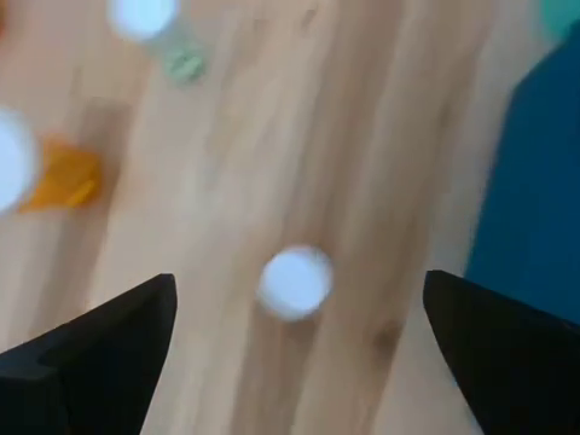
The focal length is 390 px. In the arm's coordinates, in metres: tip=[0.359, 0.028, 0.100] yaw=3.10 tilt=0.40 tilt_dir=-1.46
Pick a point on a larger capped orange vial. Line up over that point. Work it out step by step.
Larger capped orange vial: pixel (5, 169)
Where the gripper would land: (295, 276)
Gap right in the picture ≈ -0.114 m
Gap up in the picture ≈ 0.041 m
Picture right, in the arm's axes = (cos(yaw), sin(yaw)) = (cos(3.10), sin(3.10)) = (-0.999, 0.042)
Picture up, in the arm's axes = (-sin(yaw), cos(yaw)) = (-0.042, -0.999)
Move = gap right · picture right + gap up · picture up = -0.114 · (-0.999, 0.042) + 0.041 · (-0.042, -0.999) = (0.112, -0.046) m
Target = tip + move = (0.359, 0.028) + (0.112, -0.046) = (0.471, -0.018) m
Distance to move = √(0.112² + (-0.046)²) = 0.121 m
Lined up to begin with (within 0.02 m)? 0.121 ≥ 0.02, so no
